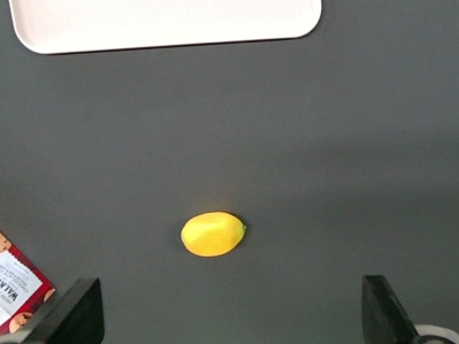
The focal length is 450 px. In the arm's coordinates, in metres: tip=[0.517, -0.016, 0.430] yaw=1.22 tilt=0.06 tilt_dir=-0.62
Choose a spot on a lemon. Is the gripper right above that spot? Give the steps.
Lemon: at (211, 234)
Going straight down, the gripper lands at: (255, 105)
Offset right in the picture ~ -0.059 m
Offset up in the picture ~ -0.164 m
Picture right, in the arm's axes = (cos(yaw), sin(yaw)) = (cos(1.22), sin(1.22)) = (0.344, 0.939)
Picture up, in the arm's axes = (-sin(yaw), cos(yaw)) = (-0.939, 0.344)
Move = offset right * picture right + offset up * picture up = -0.059 * (0.344, 0.939) + (-0.164) * (-0.939, 0.344) = (0.134, -0.112) m
Goal = tip + move = (0.517, -0.016) + (0.134, -0.112) = (0.651, -0.128) m
Distance to move = sqrt(0.134**2 + (-0.112)**2) = 0.175 m
Lined up (within 0.02 m)? 0.175 >= 0.02, so no
